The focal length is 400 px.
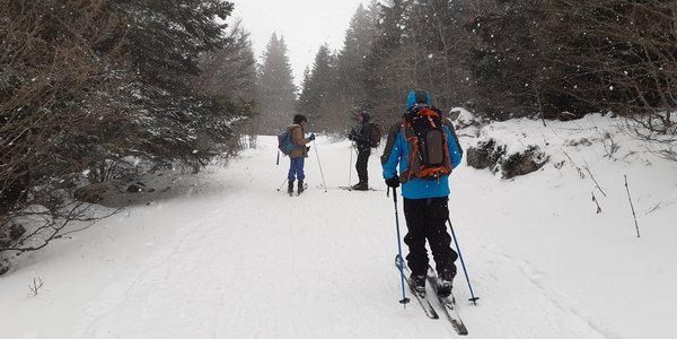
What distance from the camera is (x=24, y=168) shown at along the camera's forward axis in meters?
5.82

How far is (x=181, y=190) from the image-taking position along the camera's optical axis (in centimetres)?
1188

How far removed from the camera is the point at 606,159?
7121 millimetres

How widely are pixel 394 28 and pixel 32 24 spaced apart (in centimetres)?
2480

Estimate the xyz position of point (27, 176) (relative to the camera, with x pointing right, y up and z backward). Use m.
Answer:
(-4.70, -0.11, -6.02)

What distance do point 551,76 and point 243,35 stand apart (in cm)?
1393

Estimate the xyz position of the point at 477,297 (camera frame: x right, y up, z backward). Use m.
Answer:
(1.42, -1.30, -4.06)

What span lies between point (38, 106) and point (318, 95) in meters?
44.5

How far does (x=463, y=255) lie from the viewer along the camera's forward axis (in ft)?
18.4

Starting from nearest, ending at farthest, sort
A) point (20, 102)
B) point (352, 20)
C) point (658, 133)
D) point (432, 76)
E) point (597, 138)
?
point (20, 102) → point (658, 133) → point (597, 138) → point (432, 76) → point (352, 20)

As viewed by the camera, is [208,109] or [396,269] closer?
[396,269]

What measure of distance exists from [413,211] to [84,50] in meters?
5.83

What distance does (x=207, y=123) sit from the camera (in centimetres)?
1064

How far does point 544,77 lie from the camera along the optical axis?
10.1 meters

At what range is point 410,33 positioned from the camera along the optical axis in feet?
74.7

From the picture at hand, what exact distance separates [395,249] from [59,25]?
21.8 feet

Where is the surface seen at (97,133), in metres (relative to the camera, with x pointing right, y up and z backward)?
(-4.33, 0.64, -7.17)

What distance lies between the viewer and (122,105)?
6.79 meters

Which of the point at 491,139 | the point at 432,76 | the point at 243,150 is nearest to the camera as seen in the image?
the point at 491,139

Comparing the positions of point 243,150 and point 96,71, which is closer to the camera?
point 96,71

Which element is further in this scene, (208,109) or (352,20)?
(352,20)

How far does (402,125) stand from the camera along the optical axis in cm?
427

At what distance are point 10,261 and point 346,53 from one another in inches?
1783
